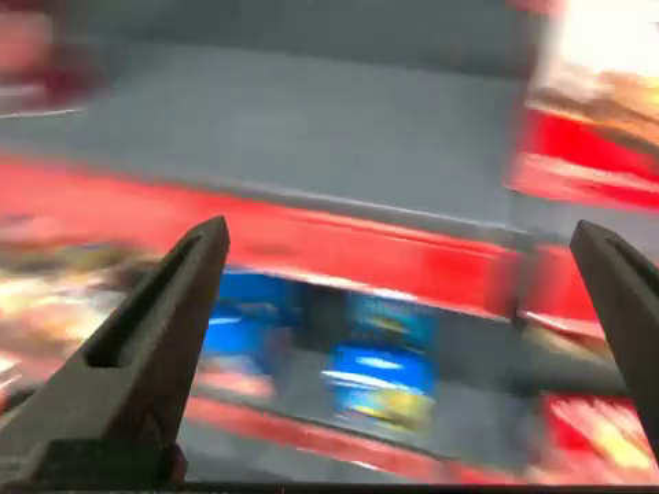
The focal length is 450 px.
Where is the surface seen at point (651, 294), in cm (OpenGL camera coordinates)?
(6.8, -1.0, -8.8)

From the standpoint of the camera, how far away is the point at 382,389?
1.496 ft

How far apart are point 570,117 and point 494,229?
0.192ft

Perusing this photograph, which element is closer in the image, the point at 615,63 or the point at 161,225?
the point at 615,63

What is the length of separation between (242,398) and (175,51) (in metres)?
0.430

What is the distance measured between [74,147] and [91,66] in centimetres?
9.6

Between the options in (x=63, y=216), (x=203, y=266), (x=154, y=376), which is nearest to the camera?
(x=154, y=376)

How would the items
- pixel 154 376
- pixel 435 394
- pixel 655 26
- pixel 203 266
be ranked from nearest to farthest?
pixel 154 376 → pixel 203 266 → pixel 655 26 → pixel 435 394

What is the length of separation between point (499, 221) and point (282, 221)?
0.109 metres

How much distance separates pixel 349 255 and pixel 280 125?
0.322 feet

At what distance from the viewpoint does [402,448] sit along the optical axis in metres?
0.524

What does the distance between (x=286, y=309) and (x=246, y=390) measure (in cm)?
11.6

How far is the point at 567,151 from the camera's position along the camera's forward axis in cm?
18.9

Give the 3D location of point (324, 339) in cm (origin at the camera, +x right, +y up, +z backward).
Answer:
(-0.5, -12.8, -62.5)

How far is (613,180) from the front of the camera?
0.192m

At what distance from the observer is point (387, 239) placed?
0.221 metres

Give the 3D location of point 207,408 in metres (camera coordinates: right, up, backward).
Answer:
(-0.159, -0.214, -0.610)

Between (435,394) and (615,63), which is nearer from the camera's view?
(615,63)

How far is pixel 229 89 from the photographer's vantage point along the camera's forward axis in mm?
306

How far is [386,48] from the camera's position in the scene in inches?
12.60

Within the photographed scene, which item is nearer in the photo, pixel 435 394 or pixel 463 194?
pixel 463 194

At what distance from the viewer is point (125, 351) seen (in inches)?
3.36

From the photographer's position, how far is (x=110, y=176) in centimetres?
26.5
